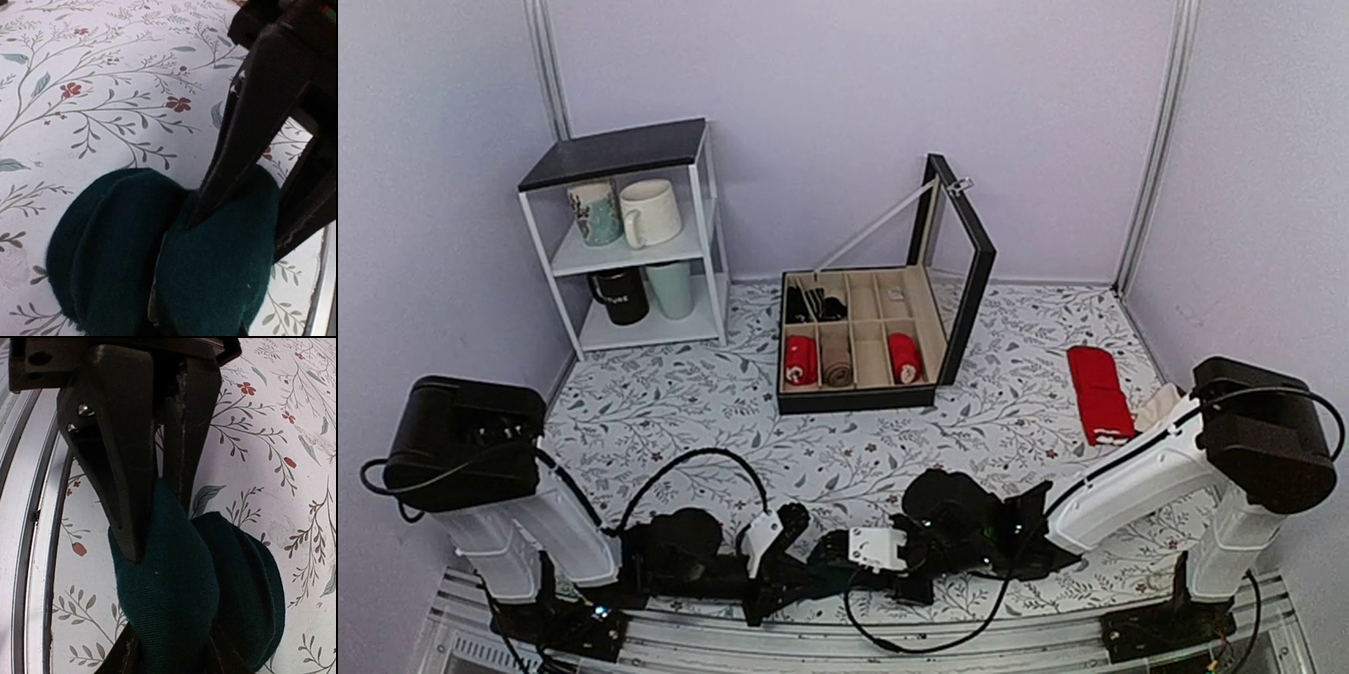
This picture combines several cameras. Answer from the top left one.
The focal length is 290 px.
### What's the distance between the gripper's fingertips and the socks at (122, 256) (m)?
about 0.041 m

